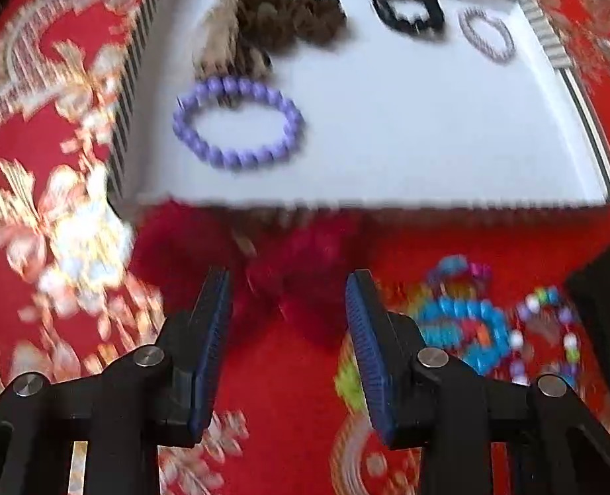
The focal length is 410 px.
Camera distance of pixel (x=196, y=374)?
0.078 metres
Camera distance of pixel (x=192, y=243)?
0.171 metres
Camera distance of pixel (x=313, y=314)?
0.191 metres
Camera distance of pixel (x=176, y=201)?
0.164 metres
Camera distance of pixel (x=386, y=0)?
0.288 metres
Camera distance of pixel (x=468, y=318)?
0.214 metres
